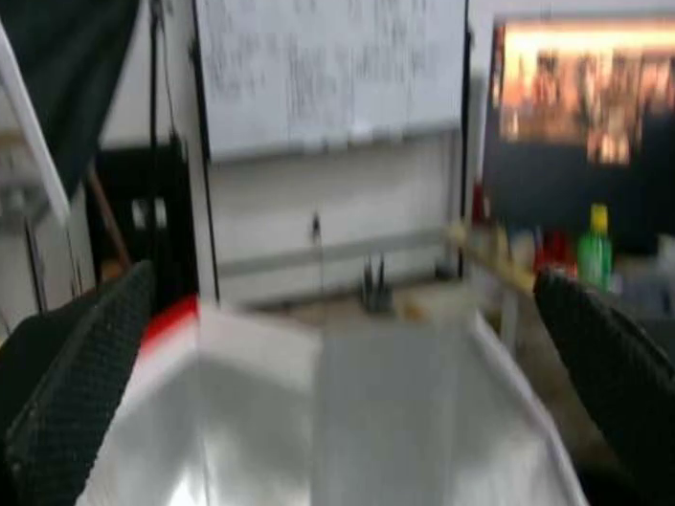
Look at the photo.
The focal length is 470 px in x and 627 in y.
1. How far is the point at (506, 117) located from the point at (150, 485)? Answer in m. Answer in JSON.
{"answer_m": 1.007}
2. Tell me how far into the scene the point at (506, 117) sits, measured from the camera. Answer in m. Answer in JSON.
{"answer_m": 1.082}
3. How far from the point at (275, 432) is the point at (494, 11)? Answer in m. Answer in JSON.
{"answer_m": 2.795}
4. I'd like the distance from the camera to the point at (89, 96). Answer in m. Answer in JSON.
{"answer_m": 0.982}
